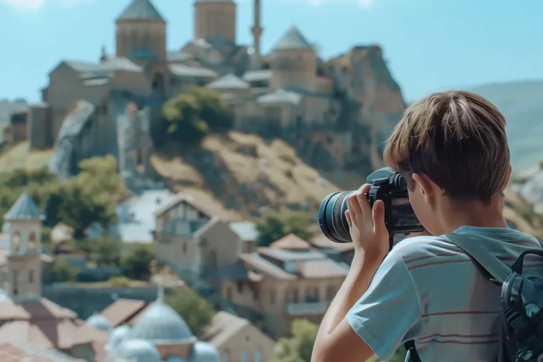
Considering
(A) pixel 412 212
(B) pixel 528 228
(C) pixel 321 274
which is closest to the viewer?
(A) pixel 412 212

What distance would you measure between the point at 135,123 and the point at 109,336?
2303cm

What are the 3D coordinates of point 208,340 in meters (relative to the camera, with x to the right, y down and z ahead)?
(-2.60, 6.61, 45.11)

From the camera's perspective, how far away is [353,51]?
78.0 meters

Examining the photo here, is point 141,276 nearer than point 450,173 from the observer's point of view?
No

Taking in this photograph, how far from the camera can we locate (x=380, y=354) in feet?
8.50

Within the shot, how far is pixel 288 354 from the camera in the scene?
40.1 meters

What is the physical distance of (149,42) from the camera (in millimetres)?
68465

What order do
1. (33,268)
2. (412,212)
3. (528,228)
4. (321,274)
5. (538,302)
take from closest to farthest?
(538,302) < (412,212) < (33,268) < (321,274) < (528,228)

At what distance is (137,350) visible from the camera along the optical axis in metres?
31.2

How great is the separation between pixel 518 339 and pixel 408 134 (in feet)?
2.01

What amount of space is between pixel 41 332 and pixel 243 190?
30196 millimetres

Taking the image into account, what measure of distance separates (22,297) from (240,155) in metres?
29.1

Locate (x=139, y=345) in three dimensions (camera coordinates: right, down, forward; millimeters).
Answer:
(-3815, 4749, 31486)

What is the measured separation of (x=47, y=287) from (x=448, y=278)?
4815 cm

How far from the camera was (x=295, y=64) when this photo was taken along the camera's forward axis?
231 ft

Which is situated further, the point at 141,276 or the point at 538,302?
the point at 141,276

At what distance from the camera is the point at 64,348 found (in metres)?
35.0

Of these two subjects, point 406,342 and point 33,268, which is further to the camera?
point 33,268

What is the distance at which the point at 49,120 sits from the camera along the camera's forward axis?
66.8 meters

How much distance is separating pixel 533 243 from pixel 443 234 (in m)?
0.26

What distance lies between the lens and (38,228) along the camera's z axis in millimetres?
40713

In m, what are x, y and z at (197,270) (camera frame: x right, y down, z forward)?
(-3.63, 4.36, 53.35)
